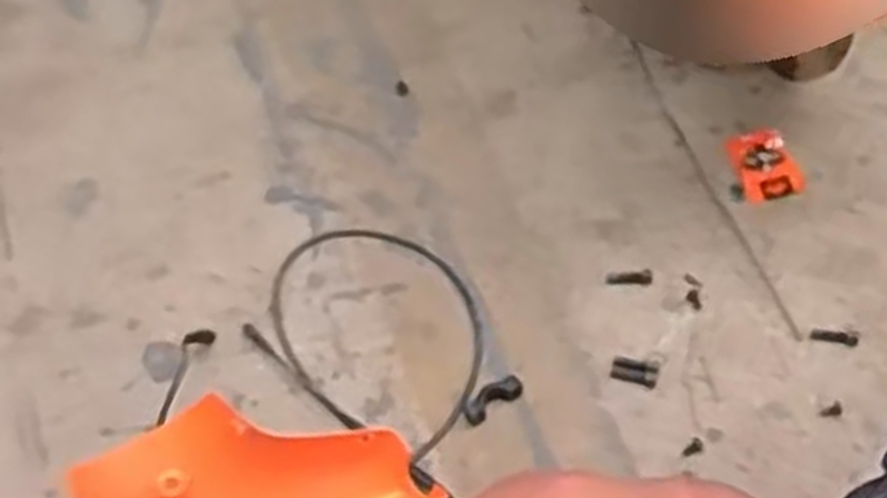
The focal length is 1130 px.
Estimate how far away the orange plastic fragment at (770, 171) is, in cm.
101.0
